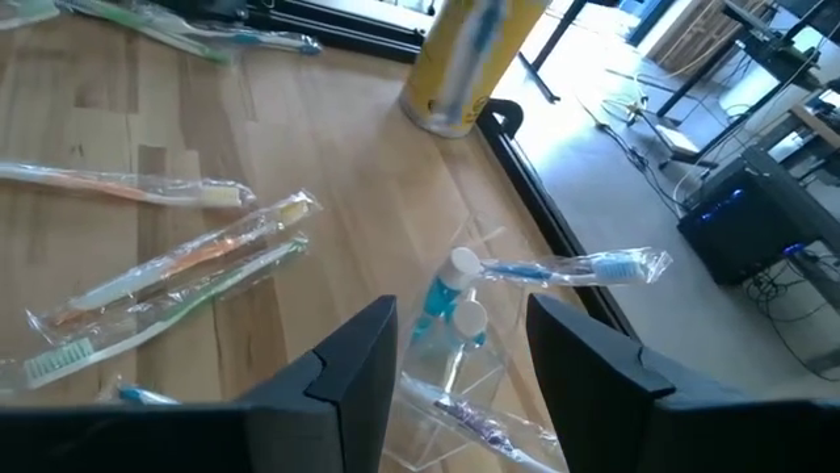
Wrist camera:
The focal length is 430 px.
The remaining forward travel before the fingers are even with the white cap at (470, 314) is 121 mm.
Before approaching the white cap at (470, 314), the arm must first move 14 mm right and 75 mm down.
